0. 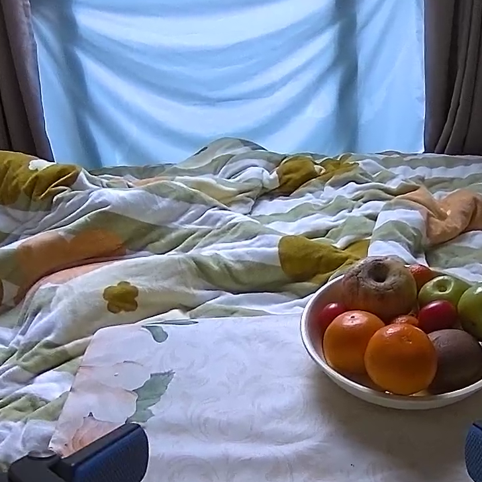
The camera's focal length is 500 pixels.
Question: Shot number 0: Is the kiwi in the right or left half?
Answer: right

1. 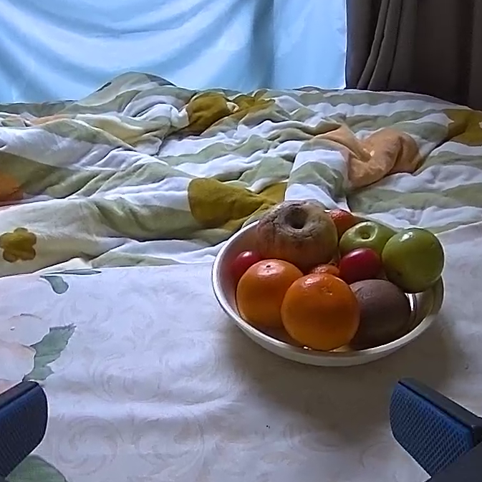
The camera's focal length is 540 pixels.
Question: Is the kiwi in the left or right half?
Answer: right

